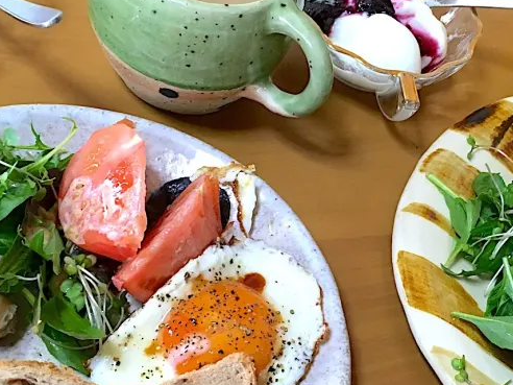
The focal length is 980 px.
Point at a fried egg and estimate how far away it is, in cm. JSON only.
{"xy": [220, 322], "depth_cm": 40.0}
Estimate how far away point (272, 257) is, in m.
0.415
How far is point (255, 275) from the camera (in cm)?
41.5
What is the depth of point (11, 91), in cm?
45.8
